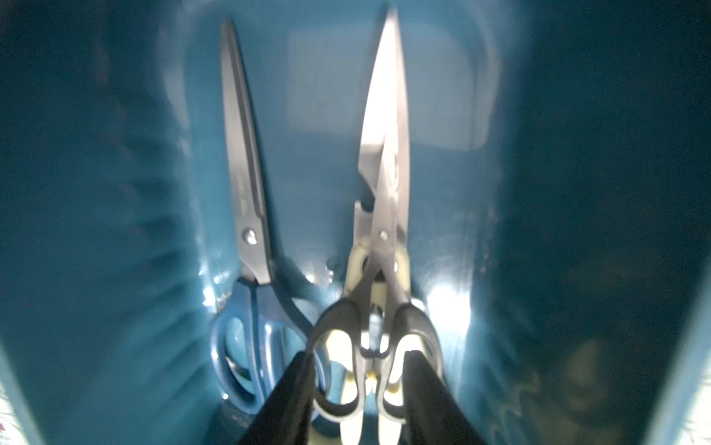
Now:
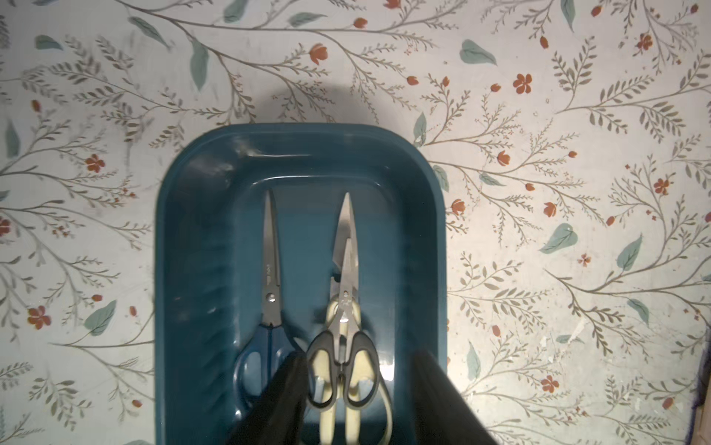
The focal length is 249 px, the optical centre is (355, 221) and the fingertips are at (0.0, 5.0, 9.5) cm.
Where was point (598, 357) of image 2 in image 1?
out of view
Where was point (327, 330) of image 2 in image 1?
[349, 297]
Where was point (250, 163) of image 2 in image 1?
out of view
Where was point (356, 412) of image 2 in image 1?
[395, 423]
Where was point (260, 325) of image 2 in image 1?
[238, 281]
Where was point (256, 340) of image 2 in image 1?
[234, 303]
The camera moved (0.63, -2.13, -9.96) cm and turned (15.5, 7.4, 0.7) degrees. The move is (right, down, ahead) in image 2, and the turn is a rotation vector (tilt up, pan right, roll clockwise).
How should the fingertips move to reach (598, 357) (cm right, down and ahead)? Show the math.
Match in image 1: out of view, so can't triangulate
Depth by eye: about 20.9 cm
Right of the camera: about 20.5 cm
Down from the camera: about 10.7 cm
From the fingertips = (right, down, depth) - fingertips = (20.5, 10.7, 20.9) - (0.0, 5.0, 9.5) = (20.5, 5.7, 11.4) cm
Would the fingertips close on that exact spot? no
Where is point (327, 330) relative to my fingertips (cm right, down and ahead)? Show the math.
Match in image 1: (349, 297)
Lens distortion: small, but non-square pixels can throw off triangulation
Depth by eye: about 19.3 cm
Right of the camera: about -2.1 cm
Down from the camera: about 7.9 cm
From the fingertips = (right, down, depth) - fingertips = (-2.1, 7.9, 19.3) - (0.0, 5.0, 9.5) = (-2.1, 2.9, 9.8) cm
Would the fingertips close on that exact spot? no
